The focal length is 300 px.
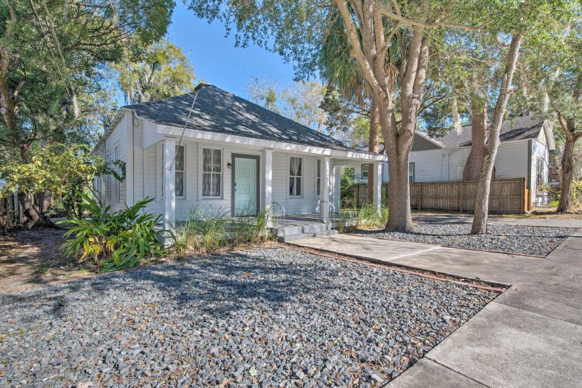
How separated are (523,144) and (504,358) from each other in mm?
19005

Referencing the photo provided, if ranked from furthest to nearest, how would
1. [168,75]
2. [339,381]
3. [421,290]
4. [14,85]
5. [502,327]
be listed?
[168,75]
[14,85]
[421,290]
[502,327]
[339,381]

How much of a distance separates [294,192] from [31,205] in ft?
31.7

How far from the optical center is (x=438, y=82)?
11228 millimetres

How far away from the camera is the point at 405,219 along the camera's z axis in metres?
8.87

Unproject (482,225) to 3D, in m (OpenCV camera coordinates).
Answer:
(5.11, 0.86, 8.31)

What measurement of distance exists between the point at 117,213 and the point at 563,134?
24292 mm

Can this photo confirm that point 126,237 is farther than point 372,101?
No

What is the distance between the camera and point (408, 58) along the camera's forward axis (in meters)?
8.73

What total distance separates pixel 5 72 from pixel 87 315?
31.9ft

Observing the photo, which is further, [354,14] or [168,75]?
[168,75]

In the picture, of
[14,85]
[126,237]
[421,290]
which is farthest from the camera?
[14,85]

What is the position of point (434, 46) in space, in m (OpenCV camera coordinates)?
(4.34, -4.47, 9.34)

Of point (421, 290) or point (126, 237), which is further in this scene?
point (126, 237)

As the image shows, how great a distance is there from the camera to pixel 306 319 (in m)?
3.18

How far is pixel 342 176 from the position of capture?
70.1ft

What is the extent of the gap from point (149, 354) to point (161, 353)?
0.10m

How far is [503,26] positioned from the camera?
19.9 feet

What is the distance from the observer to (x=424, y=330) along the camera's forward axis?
2.96 m

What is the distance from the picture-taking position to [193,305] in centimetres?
352

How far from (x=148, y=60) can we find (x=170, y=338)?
1246 centimetres

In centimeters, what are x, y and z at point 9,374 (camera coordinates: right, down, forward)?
(-215, 138, 223)

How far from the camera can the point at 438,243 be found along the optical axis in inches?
290
